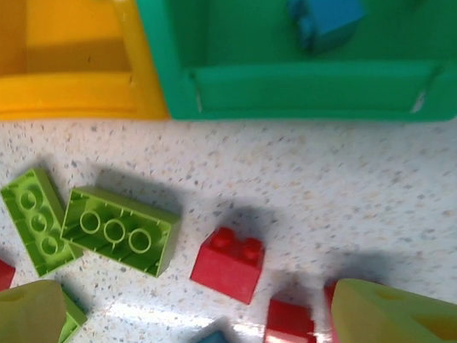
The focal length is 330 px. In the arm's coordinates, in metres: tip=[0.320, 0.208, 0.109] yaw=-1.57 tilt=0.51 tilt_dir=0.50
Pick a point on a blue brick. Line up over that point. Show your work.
Blue brick: at (327, 3)
Where the gripper would land: (237, 239)
Offset right in the picture ≈ 0.041 m
Offset up in the picture ≈ 0.104 m
Picture right, in the arm's axes = (cos(yaw), sin(yaw)) = (cos(-1.57), sin(-1.57)) = (0.001, -1.000)
Picture up, in the arm's axes = (-sin(yaw), cos(yaw)) = (1.000, 0.001)
Move = offset right × picture right + offset up × picture up = 0.041 × (0.001, -1.000) + 0.104 × (1.000, 0.001) = (0.104, -0.041) m
Goal = tip + move = (0.320, 0.208) + (0.104, -0.041) = (0.424, 0.167) m
Distance to move = √(0.104² + (-0.041)²) = 0.112 m
Already lined up (within 0.02 m)? 0.112 ≥ 0.02, so no
